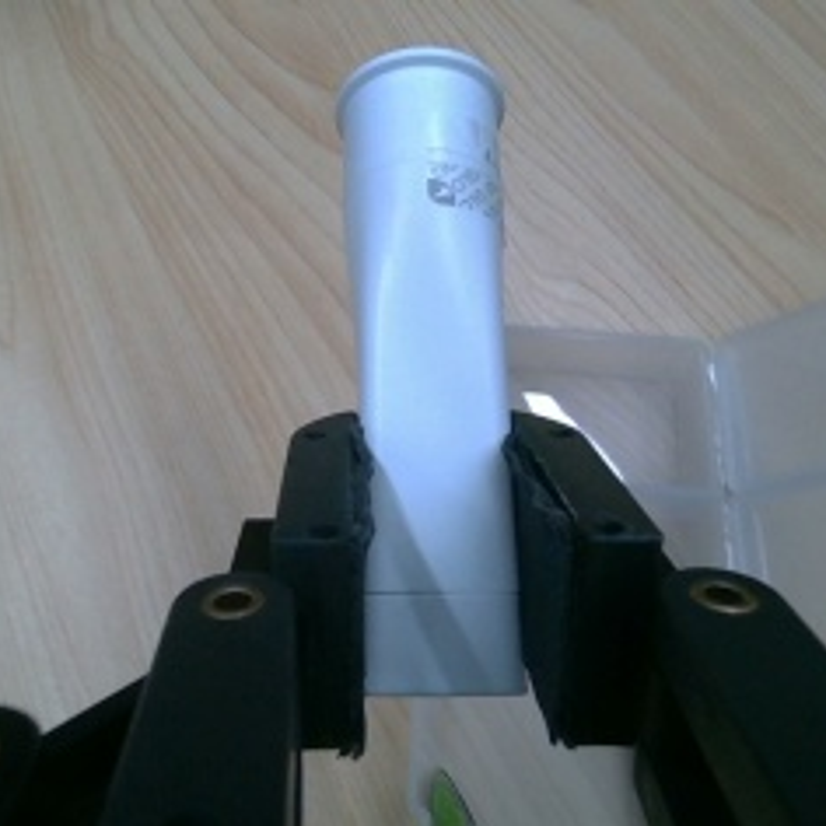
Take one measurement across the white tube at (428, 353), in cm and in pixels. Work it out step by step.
True size ≈ 7.2 cm
Endpoints: (417, 50), (441, 690)
Size in the image = √((441 − 417)² + (690 − 50)²) = 640 px
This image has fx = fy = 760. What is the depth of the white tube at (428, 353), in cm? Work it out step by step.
Distance from the camera = focal length × true size ÷ size in the image = 760 × 7.2 ÷ 640 = 8.6 cm
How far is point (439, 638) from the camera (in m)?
0.08
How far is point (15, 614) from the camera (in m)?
0.19
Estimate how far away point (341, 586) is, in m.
0.07
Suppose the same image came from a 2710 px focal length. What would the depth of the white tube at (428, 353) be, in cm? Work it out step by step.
Distance from the camera = focal length × true size ÷ size in the image = 2710 × 7.2 ÷ 640 = 30.5 cm
